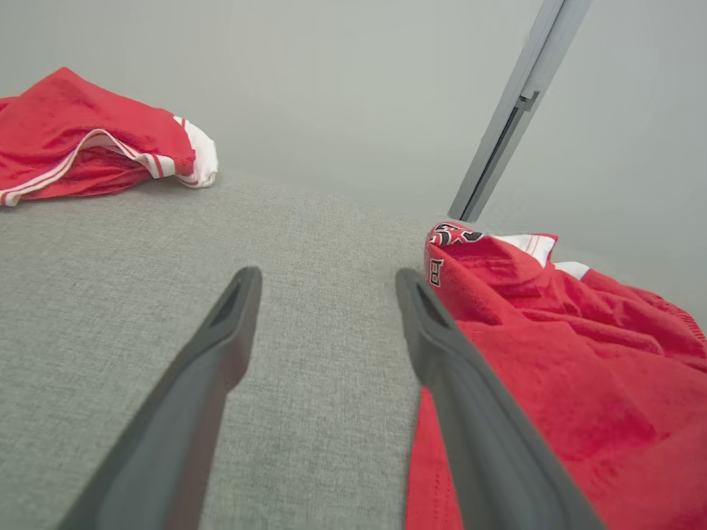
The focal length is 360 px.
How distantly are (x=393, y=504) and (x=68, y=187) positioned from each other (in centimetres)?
32.0

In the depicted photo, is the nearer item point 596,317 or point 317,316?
point 317,316

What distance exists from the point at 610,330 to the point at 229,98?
645 millimetres

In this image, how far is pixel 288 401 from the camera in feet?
0.597

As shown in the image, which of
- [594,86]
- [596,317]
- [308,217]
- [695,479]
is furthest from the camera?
[594,86]

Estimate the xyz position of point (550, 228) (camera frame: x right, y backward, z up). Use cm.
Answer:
(40.6, -75.4, 7.5)

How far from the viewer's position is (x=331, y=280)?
26.5 centimetres

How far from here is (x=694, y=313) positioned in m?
0.363

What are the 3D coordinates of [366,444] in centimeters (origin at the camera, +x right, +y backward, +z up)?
(0.6, -17.5, -8.7)

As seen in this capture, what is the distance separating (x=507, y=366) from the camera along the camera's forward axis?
200mm

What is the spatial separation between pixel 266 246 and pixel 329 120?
0.439 metres

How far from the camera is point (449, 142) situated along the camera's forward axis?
658 millimetres

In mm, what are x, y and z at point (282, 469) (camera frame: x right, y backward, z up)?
(-31, -158, -89)

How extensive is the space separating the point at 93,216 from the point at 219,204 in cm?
9.8

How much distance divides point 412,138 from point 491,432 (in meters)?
0.654

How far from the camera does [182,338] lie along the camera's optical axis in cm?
19.6

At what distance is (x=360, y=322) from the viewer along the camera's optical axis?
0.775 feet

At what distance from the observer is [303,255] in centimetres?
28.0

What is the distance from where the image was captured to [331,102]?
0.625 metres

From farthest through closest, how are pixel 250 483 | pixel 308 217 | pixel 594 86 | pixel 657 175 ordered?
pixel 657 175 > pixel 594 86 > pixel 308 217 > pixel 250 483

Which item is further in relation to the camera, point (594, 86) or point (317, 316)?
point (594, 86)

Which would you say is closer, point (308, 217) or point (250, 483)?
point (250, 483)

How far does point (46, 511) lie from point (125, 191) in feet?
0.830
